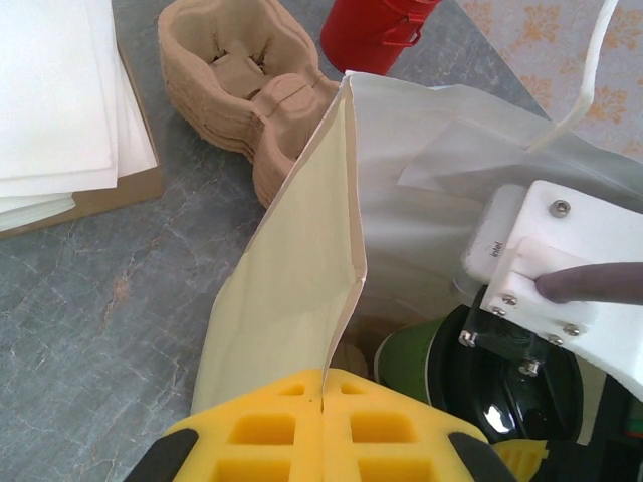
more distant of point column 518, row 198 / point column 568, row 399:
Point column 568, row 399
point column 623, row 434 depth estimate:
0.12 m
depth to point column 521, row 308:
0.11 m
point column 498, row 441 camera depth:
0.18 m
